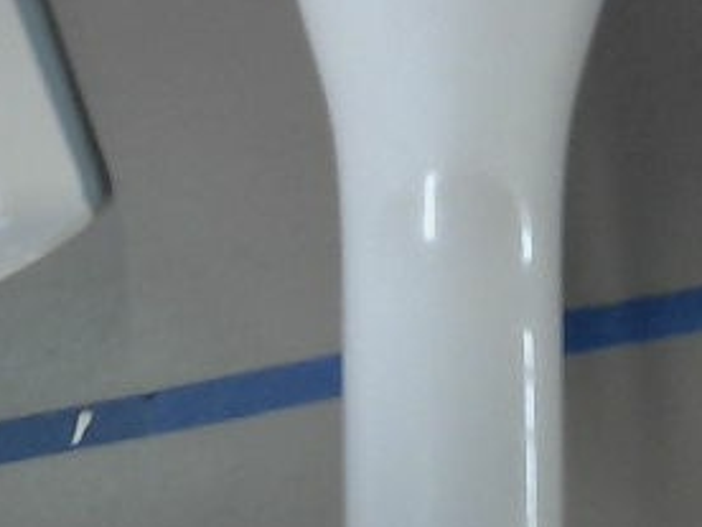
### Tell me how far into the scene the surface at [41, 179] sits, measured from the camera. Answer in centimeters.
Roughly 25.0 cm from the viewpoint.

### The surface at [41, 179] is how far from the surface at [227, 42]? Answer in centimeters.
It comes to 4.8 cm.

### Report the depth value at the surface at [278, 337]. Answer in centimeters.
Estimated at 25.9 cm.

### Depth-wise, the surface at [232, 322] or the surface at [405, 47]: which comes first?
The surface at [405, 47] sits closer.

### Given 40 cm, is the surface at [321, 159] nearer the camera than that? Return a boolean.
True

